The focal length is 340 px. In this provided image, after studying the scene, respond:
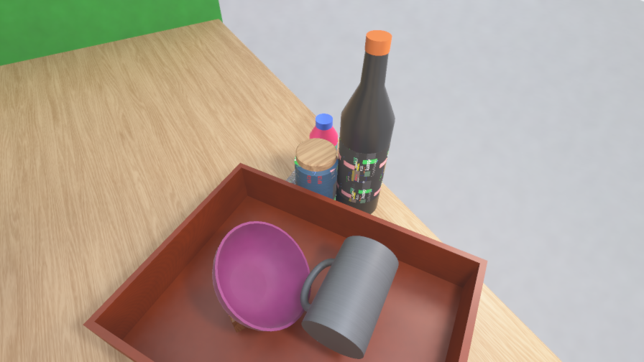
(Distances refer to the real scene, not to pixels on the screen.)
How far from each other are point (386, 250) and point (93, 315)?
35.0cm

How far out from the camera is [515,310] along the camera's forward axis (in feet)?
4.148

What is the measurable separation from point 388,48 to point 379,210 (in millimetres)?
292

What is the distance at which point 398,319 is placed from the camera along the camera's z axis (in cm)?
47.4

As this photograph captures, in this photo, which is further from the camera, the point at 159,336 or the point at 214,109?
the point at 214,109

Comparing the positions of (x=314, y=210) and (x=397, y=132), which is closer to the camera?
(x=314, y=210)

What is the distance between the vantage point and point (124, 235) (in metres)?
0.563

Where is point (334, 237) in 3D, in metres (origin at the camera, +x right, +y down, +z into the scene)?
(0.021, 0.092, 0.563)

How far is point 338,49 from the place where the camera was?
2.620 meters

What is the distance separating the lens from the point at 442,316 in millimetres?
477

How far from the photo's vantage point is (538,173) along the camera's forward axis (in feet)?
5.739

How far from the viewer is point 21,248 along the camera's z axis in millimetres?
544

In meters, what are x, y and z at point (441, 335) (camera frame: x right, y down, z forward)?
(0.160, 0.206, 0.460)

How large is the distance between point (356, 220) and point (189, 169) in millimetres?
352

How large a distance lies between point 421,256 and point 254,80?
2.055 ft

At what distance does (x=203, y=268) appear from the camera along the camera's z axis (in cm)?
52.1

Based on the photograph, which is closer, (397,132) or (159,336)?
(159,336)

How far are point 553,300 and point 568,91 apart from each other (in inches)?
63.63

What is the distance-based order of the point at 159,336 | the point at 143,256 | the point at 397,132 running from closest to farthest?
the point at 159,336 < the point at 143,256 < the point at 397,132

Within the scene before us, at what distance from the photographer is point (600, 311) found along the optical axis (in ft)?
4.157

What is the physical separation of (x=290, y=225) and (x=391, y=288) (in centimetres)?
19.1

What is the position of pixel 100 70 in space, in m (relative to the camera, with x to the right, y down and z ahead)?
(-0.589, -0.295, 0.914)

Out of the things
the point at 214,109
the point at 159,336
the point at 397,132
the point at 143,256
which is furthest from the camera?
the point at 397,132
